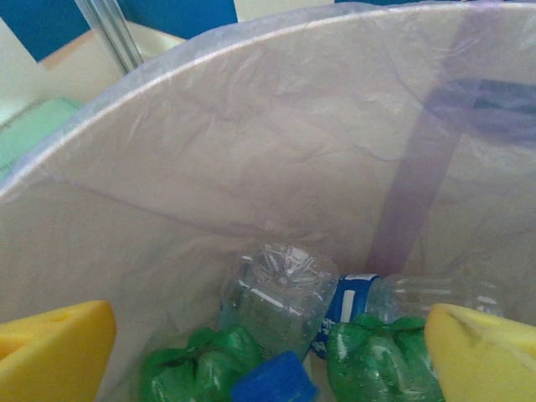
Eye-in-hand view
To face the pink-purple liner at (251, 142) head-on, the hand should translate 0.8 cm left and 3.2 cm up.
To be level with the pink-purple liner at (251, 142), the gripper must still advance 6.6 cm.
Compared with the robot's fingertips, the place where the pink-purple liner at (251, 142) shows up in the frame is higher.
